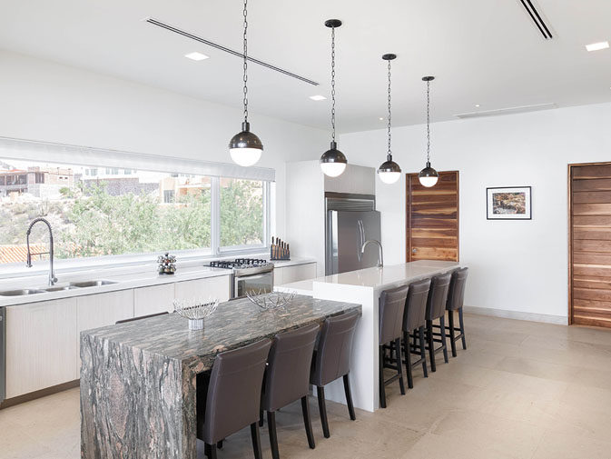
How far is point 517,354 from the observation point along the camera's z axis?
509 centimetres

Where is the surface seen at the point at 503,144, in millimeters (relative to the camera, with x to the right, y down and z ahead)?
(2881, -1243, 6847)

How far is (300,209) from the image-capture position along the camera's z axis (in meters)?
7.11

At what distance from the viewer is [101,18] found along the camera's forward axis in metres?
3.40

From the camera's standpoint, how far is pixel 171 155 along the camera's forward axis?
553cm

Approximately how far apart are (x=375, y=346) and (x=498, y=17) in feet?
8.54

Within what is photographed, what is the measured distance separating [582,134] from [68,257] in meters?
6.47

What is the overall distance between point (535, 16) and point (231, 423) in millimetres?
3370

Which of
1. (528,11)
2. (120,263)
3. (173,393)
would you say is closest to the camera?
(173,393)

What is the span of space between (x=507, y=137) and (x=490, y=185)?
724 mm

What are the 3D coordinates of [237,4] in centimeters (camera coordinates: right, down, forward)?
(-46, -152, 318)

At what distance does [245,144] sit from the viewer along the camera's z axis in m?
3.09

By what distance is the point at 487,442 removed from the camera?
316 cm

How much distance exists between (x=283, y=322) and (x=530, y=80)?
392 cm

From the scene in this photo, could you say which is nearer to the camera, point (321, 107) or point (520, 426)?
point (520, 426)

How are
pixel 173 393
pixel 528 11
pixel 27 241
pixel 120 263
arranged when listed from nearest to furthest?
pixel 173 393 → pixel 528 11 → pixel 27 241 → pixel 120 263

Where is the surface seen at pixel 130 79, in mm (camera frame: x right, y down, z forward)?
(-1860, -1590, 4986)

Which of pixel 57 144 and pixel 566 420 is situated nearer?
pixel 566 420

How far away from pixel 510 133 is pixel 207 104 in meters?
4.28

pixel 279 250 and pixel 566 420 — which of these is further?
pixel 279 250

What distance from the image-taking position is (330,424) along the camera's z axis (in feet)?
11.2

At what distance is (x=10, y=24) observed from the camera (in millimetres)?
3513

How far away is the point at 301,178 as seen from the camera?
707 cm
